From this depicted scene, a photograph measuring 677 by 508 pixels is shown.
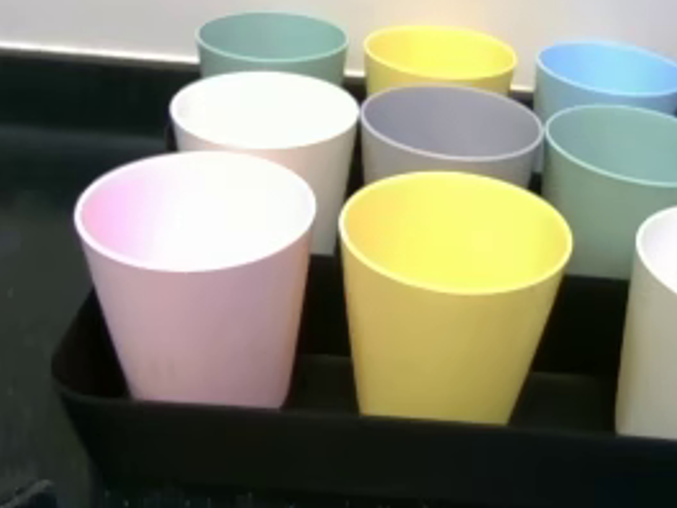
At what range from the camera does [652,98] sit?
0.38m

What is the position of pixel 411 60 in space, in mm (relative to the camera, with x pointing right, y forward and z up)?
(39, 431, 100)

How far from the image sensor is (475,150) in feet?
1.20

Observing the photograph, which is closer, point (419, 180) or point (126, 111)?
point (419, 180)

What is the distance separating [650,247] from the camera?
0.27 metres

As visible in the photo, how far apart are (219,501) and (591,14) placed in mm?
328

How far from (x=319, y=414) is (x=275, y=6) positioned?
284 mm

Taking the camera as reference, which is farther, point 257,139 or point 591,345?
point 257,139

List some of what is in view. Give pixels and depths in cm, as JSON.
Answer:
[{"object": "tray", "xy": [457, 470], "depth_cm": 26.4}]

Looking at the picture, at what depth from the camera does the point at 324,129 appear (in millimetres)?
358

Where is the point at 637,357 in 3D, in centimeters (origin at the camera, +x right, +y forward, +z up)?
(9.8, 26.2, -3.4)

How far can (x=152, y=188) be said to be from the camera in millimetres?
292

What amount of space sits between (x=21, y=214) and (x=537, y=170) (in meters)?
0.26

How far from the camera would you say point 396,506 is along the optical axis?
28.1 cm

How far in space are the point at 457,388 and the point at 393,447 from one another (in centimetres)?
2.8

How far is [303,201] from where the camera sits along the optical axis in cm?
28.1

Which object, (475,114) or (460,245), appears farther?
(475,114)

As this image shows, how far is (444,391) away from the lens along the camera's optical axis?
0.859ft
